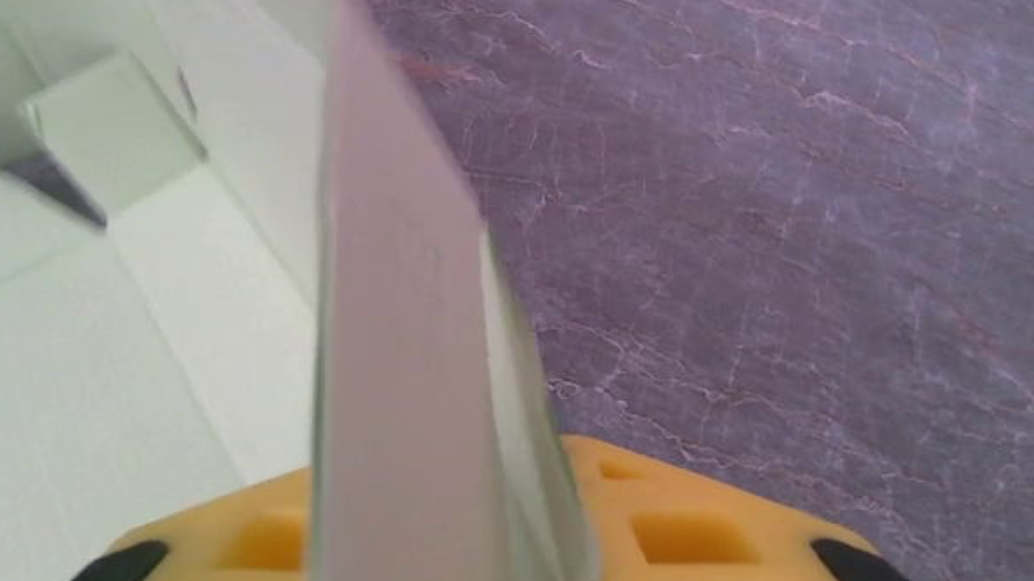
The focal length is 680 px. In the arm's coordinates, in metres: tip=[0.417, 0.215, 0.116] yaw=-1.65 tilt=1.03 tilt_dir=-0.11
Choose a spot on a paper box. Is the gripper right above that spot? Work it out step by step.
Paper box: pixel (288, 300)
Where the gripper would land: (488, 467)
Offset right in the picture ≈ -0.053 m
Offset up in the picture ≈ 0.062 m
Picture right, in the arm's axes = (cos(yaw), sin(yaw)) = (cos(-1.65), sin(-1.65)) = (-0.079, -0.997)
Picture up, in the arm's axes = (-sin(yaw), cos(yaw)) = (0.997, -0.079)
Move = offset right * picture right + offset up * picture up = -0.053 * (-0.079, -0.997) + 0.062 * (0.997, -0.079) = (0.066, 0.048) m
Goal = tip + move = (0.417, 0.215) + (0.066, 0.048) = (0.483, 0.263) m
Distance to move = sqrt(0.066^2 + 0.048^2) = 0.082 m
Lined up (within 0.02 m)? 0.082 >= 0.02, so no
